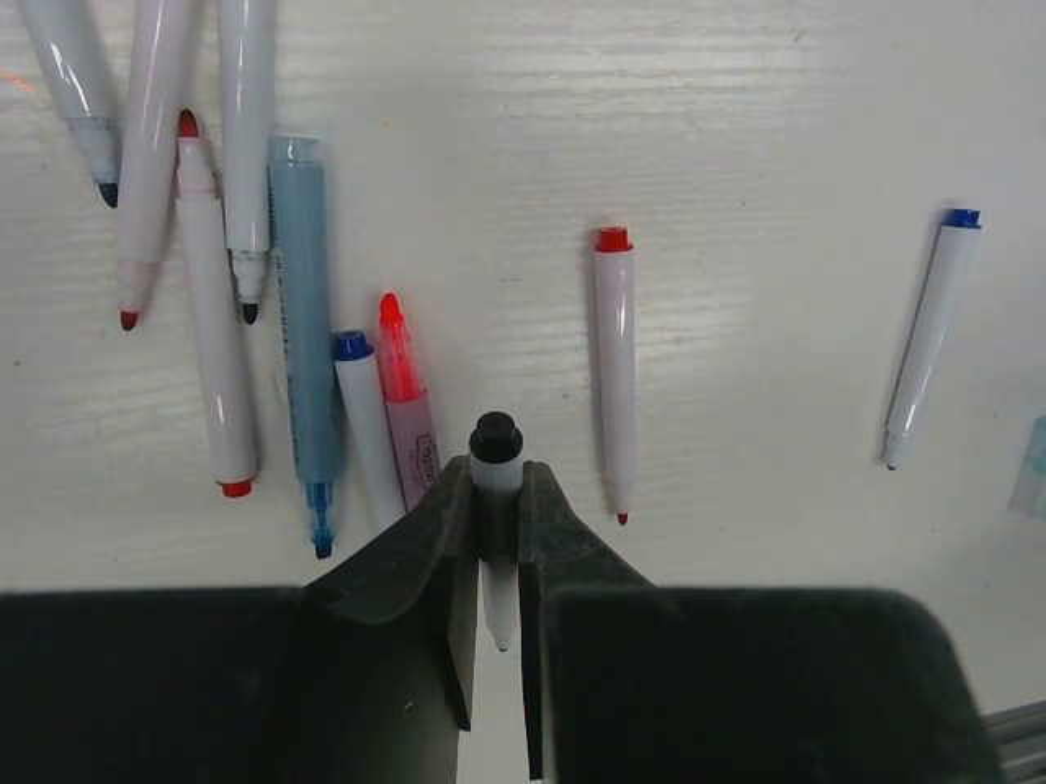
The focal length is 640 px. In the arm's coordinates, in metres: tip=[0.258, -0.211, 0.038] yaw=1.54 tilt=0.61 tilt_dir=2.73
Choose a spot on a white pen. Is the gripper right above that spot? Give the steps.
White pen: at (67, 57)
Going straight down, the gripper lands at: (502, 470)
Gap right in the picture ≈ -0.079 m
Gap up in the picture ≈ 0.088 m
Picture right, in the arm's axes = (cos(yaw), sin(yaw)) = (cos(1.54), sin(1.54)) = (0.031, 1.000)
Picture up, in the arm's axes = (-sin(yaw), cos(yaw)) = (-1.000, 0.031)
Move = gap right · picture right + gap up · picture up = -0.079 · (0.031, 1.000) + 0.088 · (-1.000, 0.031) = (-0.090, -0.076) m
Goal = tip + move = (0.258, -0.211) + (-0.090, -0.076) = (0.168, -0.287) m
Distance to move = √((-0.090)² + (-0.076)²) = 0.118 m
Lined up (within 0.02 m)? 0.118 ≥ 0.02, so no
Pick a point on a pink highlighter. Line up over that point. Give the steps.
Pink highlighter: at (409, 412)
Going straight down, the gripper lands at: (502, 470)
Gap right in the picture ≈ -0.020 m
Gap up in the picture ≈ 0.009 m
Picture right, in the arm's axes = (cos(yaw), sin(yaw)) = (cos(1.54), sin(1.54)) = (0.031, 1.000)
Picture up, in the arm's axes = (-sin(yaw), cos(yaw)) = (-1.000, 0.031)
Move = gap right · picture right + gap up · picture up = -0.020 · (0.031, 1.000) + 0.009 · (-1.000, 0.031) = (-0.010, -0.020) m
Goal = tip + move = (0.258, -0.211) + (-0.010, -0.020) = (0.248, -0.231) m
Distance to move = √((-0.010)² + (-0.020)²) = 0.022 m
Already lined up (within 0.02 m)? 0.022 ≥ 0.02, so no
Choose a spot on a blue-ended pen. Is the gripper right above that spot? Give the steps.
Blue-ended pen: at (296, 170)
Going straight down, the gripper lands at: (502, 470)
Gap right in the picture ≈ -0.040 m
Gap up in the picture ≈ 0.067 m
Picture right, in the arm's axes = (cos(yaw), sin(yaw)) = (cos(1.54), sin(1.54)) = (0.031, 1.000)
Picture up, in the arm's axes = (-sin(yaw), cos(yaw)) = (-1.000, 0.031)
Move = gap right · picture right + gap up · picture up = -0.040 · (0.031, 1.000) + 0.067 · (-1.000, 0.031) = (-0.068, -0.038) m
Goal = tip + move = (0.258, -0.211) + (-0.068, -0.038) = (0.190, -0.249) m
Distance to move = √((-0.068)² + (-0.038)²) = 0.078 m
Lined up (within 0.02 m)? 0.078 ≥ 0.02, so no
